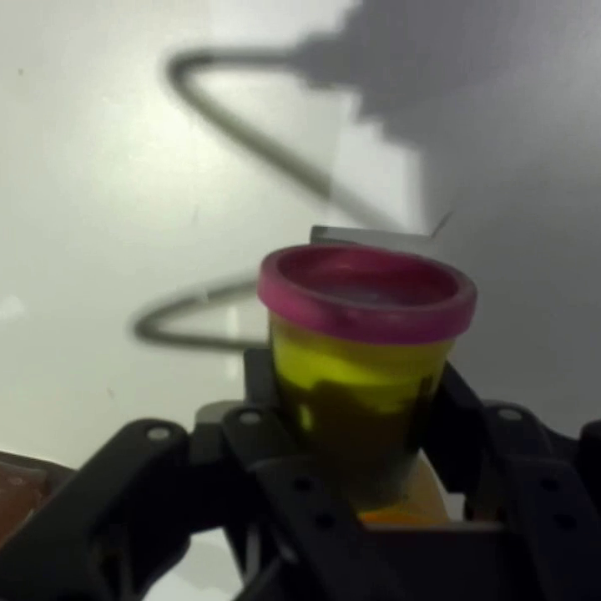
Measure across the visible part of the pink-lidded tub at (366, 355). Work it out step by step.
Actual size ~ 3.9 cm
Edge pixels: (269, 331), (430, 399)
Size in the image = sqrt((430 - 269)**2 + (399 - 331)**2) = 175 px
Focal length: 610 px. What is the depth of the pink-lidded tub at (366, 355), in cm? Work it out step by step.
Distance = focal length * actual size / size in the image = 610 * 3.9 / 175 = 13.6 cm
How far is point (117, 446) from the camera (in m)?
0.114
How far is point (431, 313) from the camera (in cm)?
12.5
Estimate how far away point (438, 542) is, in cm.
9.3
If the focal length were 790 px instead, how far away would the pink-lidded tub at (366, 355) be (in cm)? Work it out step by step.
Distance = focal length * actual size / size in the image = 790 * 3.9 / 175 = 17.6 cm
